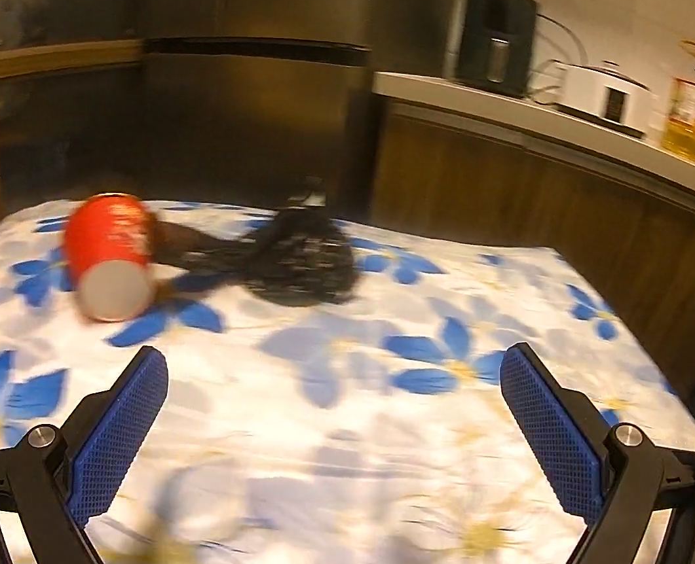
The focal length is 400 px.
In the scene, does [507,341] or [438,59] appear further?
[438,59]

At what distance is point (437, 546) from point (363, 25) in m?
0.82

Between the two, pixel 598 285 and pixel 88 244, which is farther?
pixel 598 285

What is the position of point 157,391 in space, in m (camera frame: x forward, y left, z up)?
(0.103, 0.053, -0.032)

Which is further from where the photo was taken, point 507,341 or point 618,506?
point 507,341

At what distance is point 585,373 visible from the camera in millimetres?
283

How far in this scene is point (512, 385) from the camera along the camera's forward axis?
106 millimetres

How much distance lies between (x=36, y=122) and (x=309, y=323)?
3.526 feet

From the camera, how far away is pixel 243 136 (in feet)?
2.90

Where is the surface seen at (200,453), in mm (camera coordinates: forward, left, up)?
(181, 72, -88)

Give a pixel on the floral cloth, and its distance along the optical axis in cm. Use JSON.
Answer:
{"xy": [402, 467], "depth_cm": 19.3}

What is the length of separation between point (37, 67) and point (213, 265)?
39.22 inches

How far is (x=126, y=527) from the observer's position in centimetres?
13.5

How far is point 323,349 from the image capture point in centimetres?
26.4

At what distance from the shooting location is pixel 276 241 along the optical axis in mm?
304

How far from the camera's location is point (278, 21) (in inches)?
28.11

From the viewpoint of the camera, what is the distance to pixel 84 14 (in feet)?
2.59

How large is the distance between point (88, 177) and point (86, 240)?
42.17 inches

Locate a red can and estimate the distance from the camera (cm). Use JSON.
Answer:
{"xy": [111, 258], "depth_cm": 22.3}
